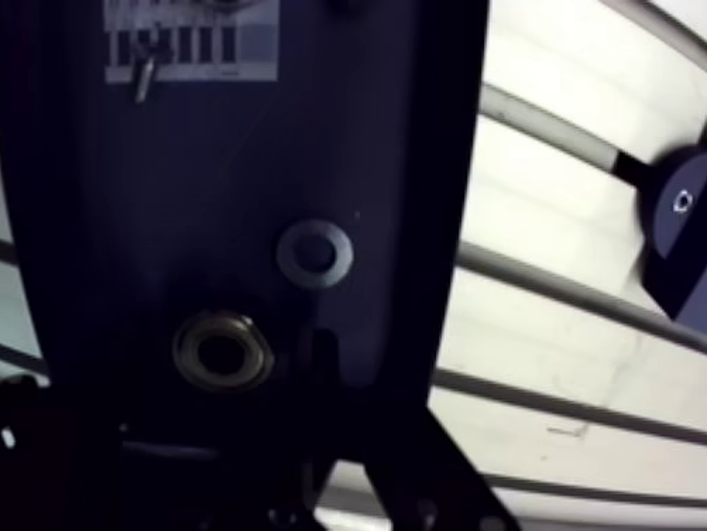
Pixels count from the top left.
Need the farther of the spot at (683,116) and the spot at (117,26) from the camera.
Answer: spot at (683,116)
